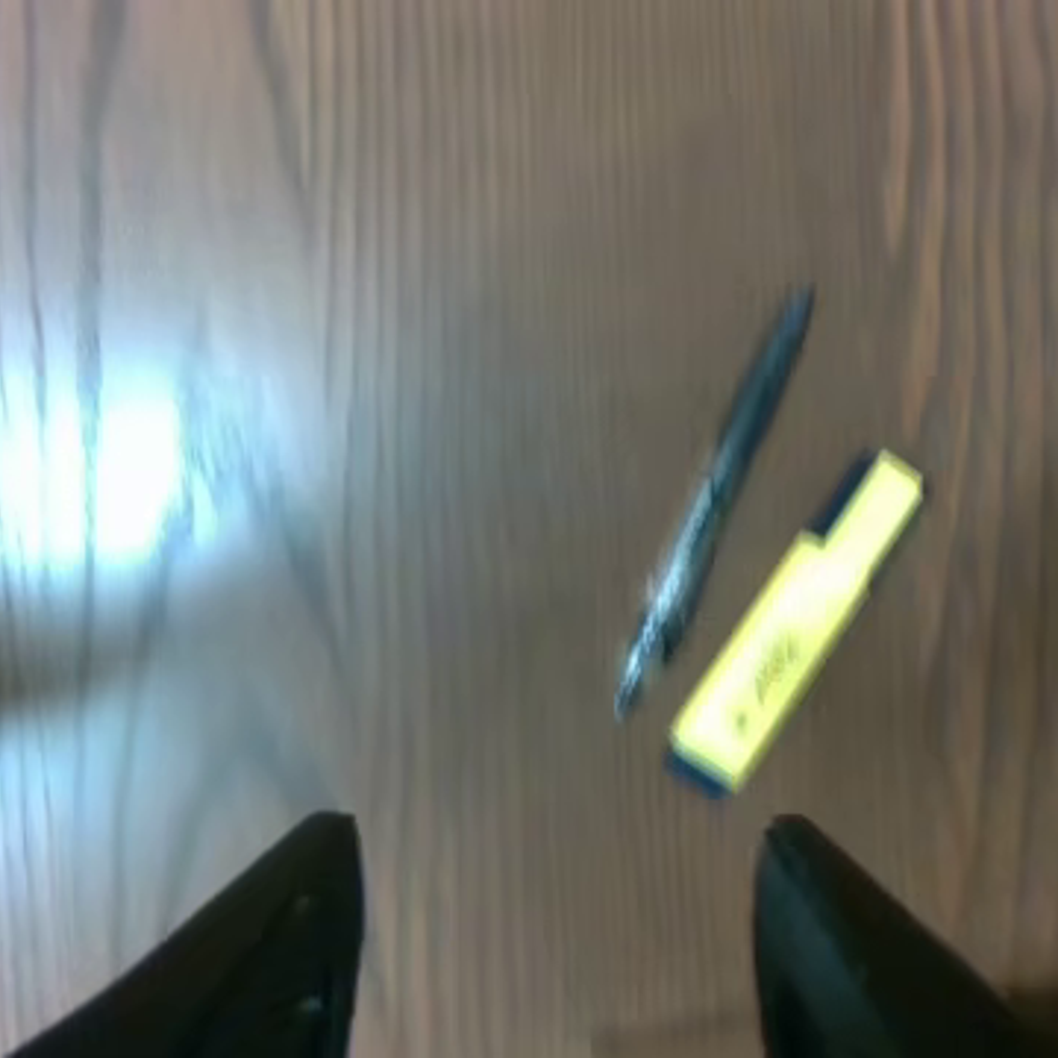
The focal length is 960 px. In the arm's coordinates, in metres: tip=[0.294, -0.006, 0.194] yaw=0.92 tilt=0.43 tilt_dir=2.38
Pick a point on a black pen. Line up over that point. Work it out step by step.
Black pen: at (677, 583)
Where the gripper would land: (514, 615)
Gap right in the image ≈ 0.051 m
Gap up in the image ≈ 0.011 m
Image right, in the arm's axes = (cos(yaw), sin(yaw)) = (cos(0.92), sin(0.92)) = (0.606, 0.796)
Image up, in the arm's axes = (-sin(yaw), cos(yaw)) = (-0.796, 0.606)
Move = gap right × image right + gap up × image up = 0.051 × (0.606, 0.796) + 0.011 × (-0.796, 0.606) = (0.022, 0.047) m
Goal = tip + move = (0.294, -0.006) + (0.022, 0.047) = (0.316, 0.041) m
Distance to move = √(0.022² + 0.047²) = 0.052 m
Already lined up (within 0.02 m)? 0.052 ≥ 0.02, so no
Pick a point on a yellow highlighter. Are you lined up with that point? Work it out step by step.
Yellow highlighter: at (750, 692)
Where the gripper would land: (514, 615)
Gap right in the image ≈ 0.072 m
Gap up in the image ≈ -0.022 m
Image right, in the arm's axes = (cos(yaw), sin(yaw)) = (cos(0.92), sin(0.92)) = (0.606, 0.796)
Image up, in the arm's axes = (-sin(yaw), cos(yaw)) = (-0.796, 0.606)
Move = gap right × image right + gap up × image up = 0.072 × (0.606, 0.796) + (-0.022) × (-0.796, 0.606) = (0.061, 0.044) m
Goal = tip + move = (0.294, -0.006) + (0.061, 0.044) = (0.355, 0.038) m
Distance to move = √(0.061² + 0.044²) = 0.075 m
Lined up (within 0.02 m)? 0.075 ≥ 0.02, so no
